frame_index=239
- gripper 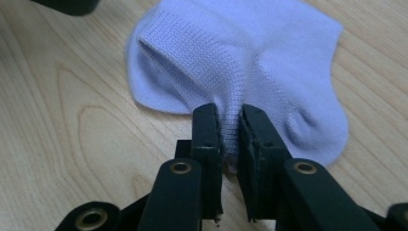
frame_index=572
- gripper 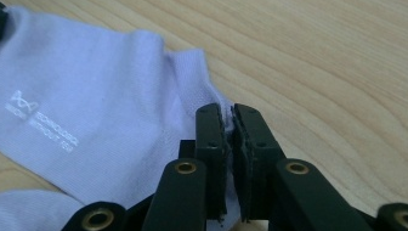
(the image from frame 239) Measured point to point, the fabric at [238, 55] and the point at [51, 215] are 3.7 inches apart.
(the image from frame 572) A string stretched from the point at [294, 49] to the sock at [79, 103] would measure 4.3 inches.
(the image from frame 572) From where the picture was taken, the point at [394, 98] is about 4.7 inches away.
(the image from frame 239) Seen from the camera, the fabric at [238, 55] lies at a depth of 3.4 inches.
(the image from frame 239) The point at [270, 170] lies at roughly 2.8 inches from the camera.
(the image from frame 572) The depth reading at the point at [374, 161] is 4.3 inches.
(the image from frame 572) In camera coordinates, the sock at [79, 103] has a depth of 4.5 inches.
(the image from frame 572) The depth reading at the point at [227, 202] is 3.4 inches.
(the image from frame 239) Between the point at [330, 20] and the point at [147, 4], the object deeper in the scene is the point at [147, 4].
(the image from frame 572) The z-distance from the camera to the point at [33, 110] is 4.4 inches.
